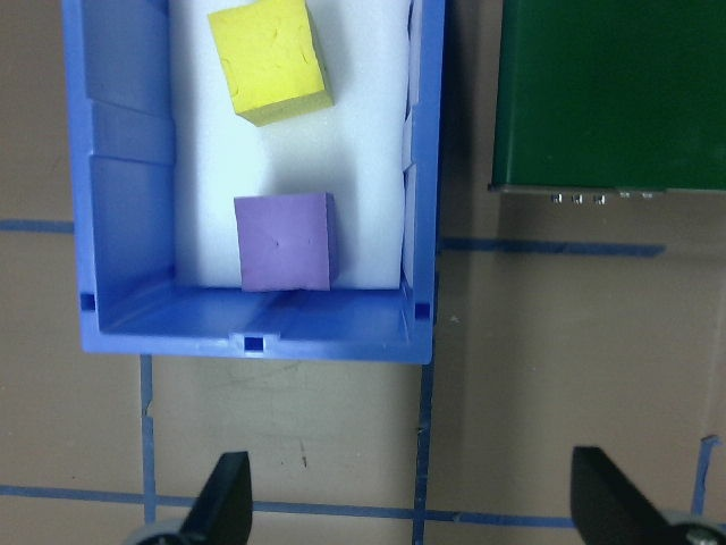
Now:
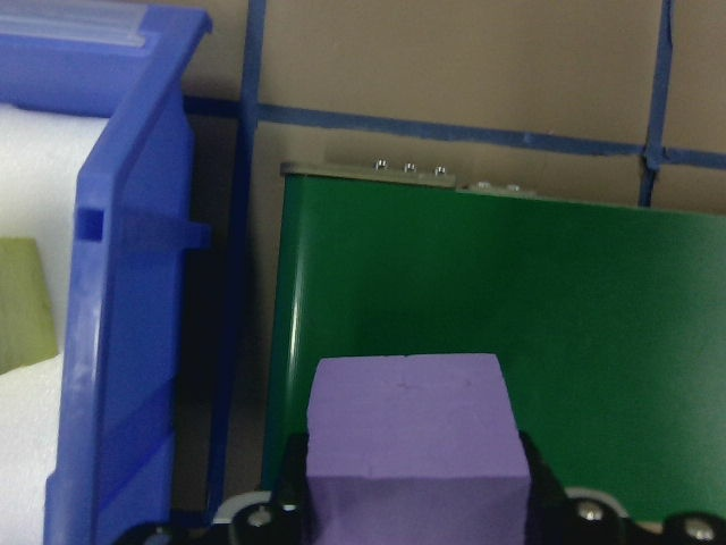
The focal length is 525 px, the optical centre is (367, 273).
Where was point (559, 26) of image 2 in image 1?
out of view
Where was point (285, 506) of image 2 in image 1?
on the gripper
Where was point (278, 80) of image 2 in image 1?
out of view
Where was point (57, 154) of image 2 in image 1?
out of view
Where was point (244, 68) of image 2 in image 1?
out of view
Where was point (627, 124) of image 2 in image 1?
out of view
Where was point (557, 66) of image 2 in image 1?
out of view
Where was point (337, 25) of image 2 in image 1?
out of view
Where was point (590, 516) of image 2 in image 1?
on the gripper
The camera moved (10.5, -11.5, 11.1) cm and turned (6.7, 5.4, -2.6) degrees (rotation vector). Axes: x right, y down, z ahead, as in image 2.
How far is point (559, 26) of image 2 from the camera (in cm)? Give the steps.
In image 1: out of view, so can't triangulate
Depth ~ 30.5 cm
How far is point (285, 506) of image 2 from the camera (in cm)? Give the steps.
In image 1: it moves with the camera, so can't triangulate
Depth ~ 11.8 cm
